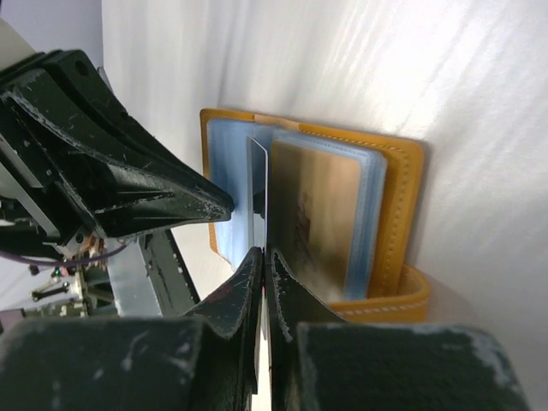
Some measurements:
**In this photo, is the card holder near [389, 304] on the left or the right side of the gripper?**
right

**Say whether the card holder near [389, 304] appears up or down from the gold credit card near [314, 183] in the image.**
down

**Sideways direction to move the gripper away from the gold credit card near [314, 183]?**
left

